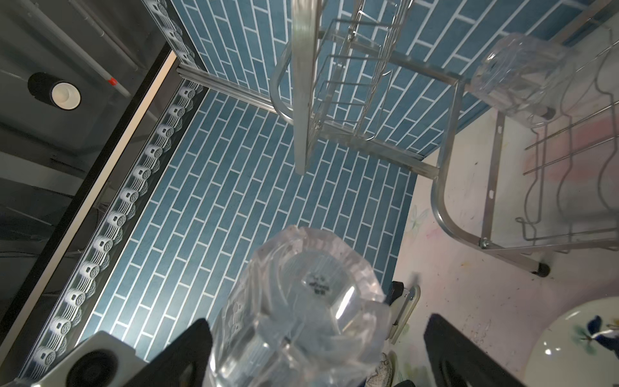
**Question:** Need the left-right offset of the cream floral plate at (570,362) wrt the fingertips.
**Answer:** Right by 26.0 cm

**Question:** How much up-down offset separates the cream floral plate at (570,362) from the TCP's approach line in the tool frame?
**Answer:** Down by 14.4 cm

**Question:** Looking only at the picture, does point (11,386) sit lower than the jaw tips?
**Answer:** Yes

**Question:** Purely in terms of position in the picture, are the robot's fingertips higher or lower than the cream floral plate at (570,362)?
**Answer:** Higher

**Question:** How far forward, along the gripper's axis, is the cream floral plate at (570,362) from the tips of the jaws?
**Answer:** 6.3 cm

